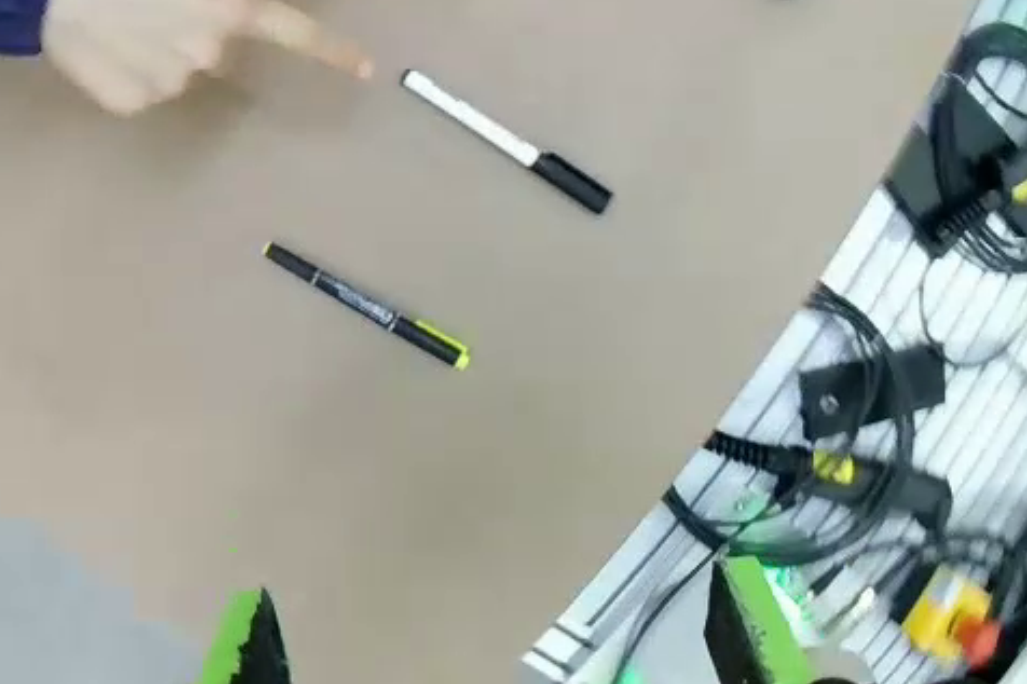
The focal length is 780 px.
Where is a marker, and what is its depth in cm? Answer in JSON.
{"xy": [417, 333], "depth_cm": 44.5}
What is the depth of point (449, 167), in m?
0.44
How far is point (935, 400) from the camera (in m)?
0.60
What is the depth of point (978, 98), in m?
0.57
